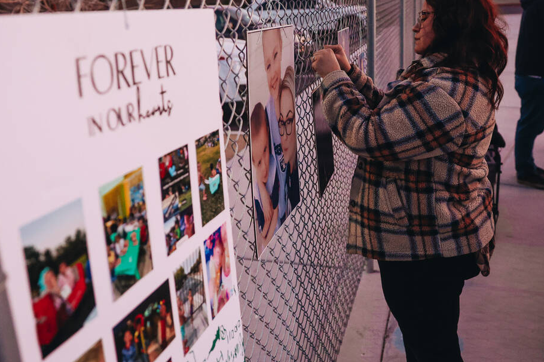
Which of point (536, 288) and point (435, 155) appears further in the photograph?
point (536, 288)

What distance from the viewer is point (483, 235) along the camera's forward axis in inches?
76.5

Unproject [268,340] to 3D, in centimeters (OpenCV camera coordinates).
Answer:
(-2, 88, 293)

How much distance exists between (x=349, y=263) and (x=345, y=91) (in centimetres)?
184

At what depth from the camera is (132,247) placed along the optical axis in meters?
0.87

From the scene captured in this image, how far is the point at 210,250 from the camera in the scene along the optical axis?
1185 mm

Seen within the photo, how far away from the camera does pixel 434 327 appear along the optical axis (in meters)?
1.98

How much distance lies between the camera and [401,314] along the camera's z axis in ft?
6.69

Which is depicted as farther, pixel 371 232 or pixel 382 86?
pixel 382 86

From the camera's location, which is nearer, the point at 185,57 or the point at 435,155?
the point at 185,57

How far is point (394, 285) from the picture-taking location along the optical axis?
6.62 ft

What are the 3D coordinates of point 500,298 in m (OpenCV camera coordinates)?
(1.49, 0.77, 3.52)

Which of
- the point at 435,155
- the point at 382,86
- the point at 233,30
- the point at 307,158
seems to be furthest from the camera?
the point at 382,86

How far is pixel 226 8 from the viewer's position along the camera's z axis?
141cm

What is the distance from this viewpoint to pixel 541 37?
499 centimetres

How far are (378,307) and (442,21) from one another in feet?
6.87

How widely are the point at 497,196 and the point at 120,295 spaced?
13.2ft

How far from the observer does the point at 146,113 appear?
0.88m

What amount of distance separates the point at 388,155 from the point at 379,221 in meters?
0.32

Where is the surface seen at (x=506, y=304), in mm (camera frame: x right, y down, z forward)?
(1490, 791, 3456)

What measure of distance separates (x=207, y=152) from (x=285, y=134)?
0.76 m

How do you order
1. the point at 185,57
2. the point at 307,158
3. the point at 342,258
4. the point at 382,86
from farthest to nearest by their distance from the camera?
the point at 382,86 > the point at 342,258 > the point at 307,158 > the point at 185,57

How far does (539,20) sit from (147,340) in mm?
5173
